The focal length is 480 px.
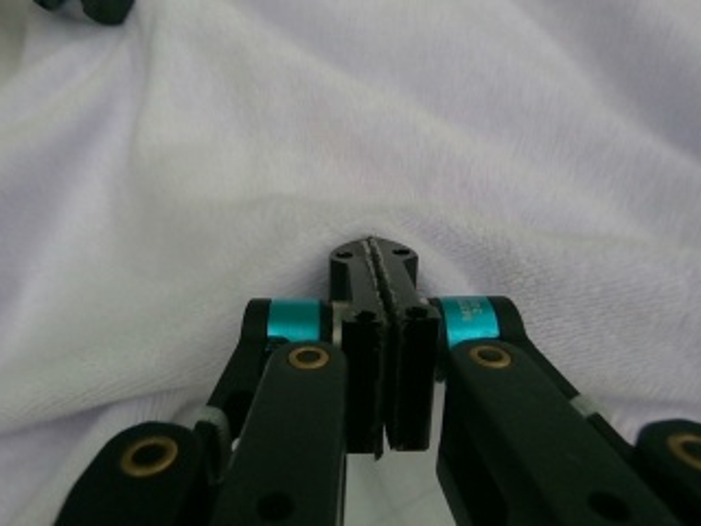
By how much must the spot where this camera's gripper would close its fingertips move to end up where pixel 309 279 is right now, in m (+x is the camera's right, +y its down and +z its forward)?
(-0.013, -0.002, 0.024)

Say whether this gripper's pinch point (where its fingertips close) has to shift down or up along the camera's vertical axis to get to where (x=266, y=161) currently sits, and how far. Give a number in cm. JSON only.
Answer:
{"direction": "up", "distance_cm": 4.3}

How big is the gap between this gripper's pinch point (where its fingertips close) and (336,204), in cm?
5.3

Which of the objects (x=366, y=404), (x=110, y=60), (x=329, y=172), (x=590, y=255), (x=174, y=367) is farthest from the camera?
(x=110, y=60)

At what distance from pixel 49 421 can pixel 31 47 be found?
0.159 metres

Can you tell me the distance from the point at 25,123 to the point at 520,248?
0.179 meters

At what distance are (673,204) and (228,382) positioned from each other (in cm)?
16.0

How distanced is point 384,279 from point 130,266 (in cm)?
10.3

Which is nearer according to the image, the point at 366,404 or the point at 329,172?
the point at 366,404

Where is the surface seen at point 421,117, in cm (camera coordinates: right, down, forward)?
(2.6, -5.4, 17.9)

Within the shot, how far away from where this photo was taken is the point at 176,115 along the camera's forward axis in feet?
0.591

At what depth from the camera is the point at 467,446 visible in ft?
0.247

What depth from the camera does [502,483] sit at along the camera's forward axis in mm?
63

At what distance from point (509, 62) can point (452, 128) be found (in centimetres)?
4.0

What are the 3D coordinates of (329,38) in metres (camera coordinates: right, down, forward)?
(-0.009, -0.089, 0.189)

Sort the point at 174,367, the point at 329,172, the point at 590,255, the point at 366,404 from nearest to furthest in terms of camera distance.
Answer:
1. the point at 366,404
2. the point at 174,367
3. the point at 590,255
4. the point at 329,172

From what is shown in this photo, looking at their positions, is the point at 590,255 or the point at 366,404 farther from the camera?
the point at 590,255

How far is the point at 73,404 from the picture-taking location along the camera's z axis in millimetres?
115

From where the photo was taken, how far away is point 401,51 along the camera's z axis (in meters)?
0.190

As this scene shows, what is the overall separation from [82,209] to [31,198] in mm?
17

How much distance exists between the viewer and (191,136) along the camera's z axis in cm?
17.7

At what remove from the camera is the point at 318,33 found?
18.9 centimetres

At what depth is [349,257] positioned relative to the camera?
117 millimetres

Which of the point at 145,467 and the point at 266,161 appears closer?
the point at 145,467

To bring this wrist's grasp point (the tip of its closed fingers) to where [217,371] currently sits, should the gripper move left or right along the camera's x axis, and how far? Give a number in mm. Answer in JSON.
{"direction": "left", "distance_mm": 35}

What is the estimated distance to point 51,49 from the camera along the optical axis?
0.614 feet

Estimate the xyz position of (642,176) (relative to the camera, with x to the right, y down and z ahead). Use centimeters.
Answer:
(10.1, -3.0, 17.0)
